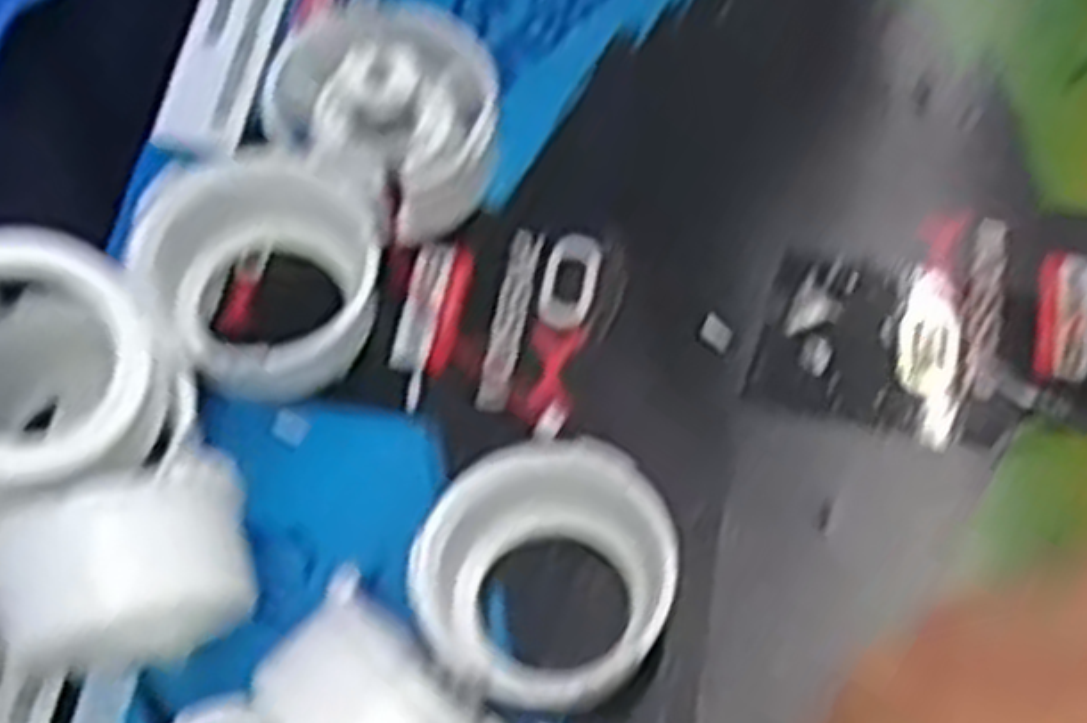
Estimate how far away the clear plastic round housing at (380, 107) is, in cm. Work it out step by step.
Endpoints: (403, 2), (403, 245)
Physical span ≈ 6.0 cm
Apparent span = 245 − 2 = 243 px
Focal length ≈ 1390 px
Depth = focal length × physical span / apparent span = 1390 × 6.0 / 243 = 34.3 cm
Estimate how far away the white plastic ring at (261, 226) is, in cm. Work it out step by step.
Endpoints: (122, 258), (382, 258)
Physical span ≈ 6.1 cm
Apparent span = 382 − 122 = 260 px
Depth = focal length × physical span / apparent span = 1390 × 6.1 / 260 = 32.6 cm
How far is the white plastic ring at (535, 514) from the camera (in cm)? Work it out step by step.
Endpoints: (550, 441), (550, 718)
Physical span ≈ 6.0 cm
Apparent span = 718 − 441 = 277 px
Depth = focal length × physical span / apparent span = 1390 × 6.0 / 277 = 30.1 cm
